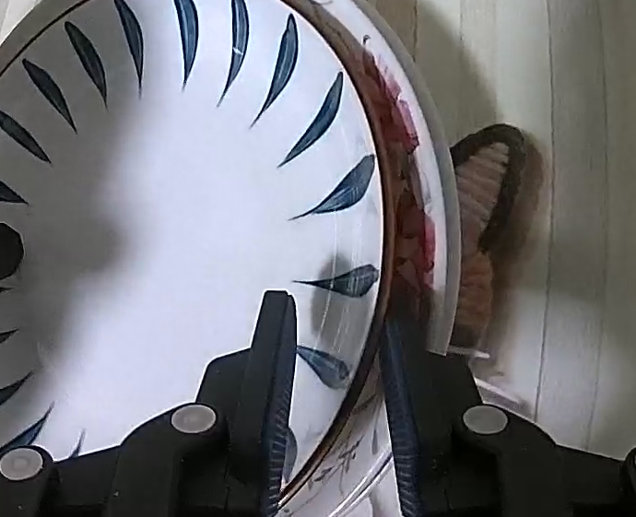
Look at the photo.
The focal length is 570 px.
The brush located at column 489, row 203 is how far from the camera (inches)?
I'd say 6.5 inches.
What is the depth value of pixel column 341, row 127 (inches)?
5.5 inches or so.
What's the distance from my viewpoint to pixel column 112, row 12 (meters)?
0.157 meters from the camera.
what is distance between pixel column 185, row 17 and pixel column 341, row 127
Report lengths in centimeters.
Straight line: 6.0 centimeters.
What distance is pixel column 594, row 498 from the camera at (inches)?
Pixel column 594, row 498 sits about 2.7 inches away.
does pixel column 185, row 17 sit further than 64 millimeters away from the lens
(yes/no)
yes
